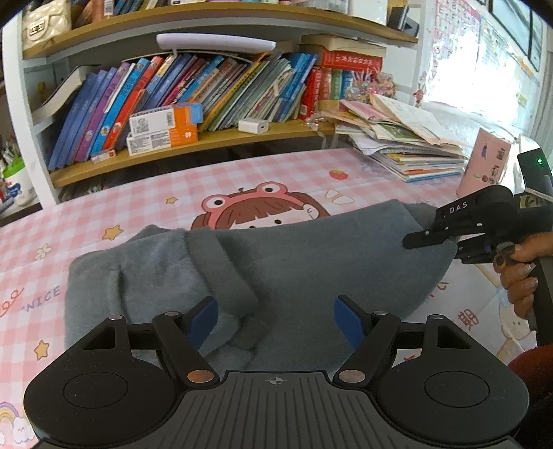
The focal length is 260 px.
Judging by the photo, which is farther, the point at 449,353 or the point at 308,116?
the point at 308,116

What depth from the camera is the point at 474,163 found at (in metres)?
0.378

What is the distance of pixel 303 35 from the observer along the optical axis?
20.60 inches

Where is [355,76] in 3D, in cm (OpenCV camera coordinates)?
(20.5, -43.2, 56.6)

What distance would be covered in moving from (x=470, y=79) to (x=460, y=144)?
1.051 metres

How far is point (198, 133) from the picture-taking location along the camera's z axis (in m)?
0.498

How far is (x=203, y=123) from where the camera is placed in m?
0.487

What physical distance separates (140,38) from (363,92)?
53.8 centimetres

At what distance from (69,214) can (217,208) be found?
275 millimetres

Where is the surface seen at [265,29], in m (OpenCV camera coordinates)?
(-0.029, -0.523, 0.490)

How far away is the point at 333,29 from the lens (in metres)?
0.456

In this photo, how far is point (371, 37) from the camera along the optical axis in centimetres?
48.5

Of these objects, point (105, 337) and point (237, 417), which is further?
point (105, 337)

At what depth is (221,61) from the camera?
0.431 metres

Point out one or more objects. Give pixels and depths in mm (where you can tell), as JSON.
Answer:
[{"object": "pink checked worktop", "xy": [86, 220], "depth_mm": 337}, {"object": "bookshelf", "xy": [194, 90], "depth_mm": 440}, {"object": "grey fleece garment", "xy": [277, 263]}]

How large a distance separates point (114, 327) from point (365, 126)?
0.527 meters

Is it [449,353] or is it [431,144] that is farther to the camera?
[431,144]

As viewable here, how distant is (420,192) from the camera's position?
0.437 meters
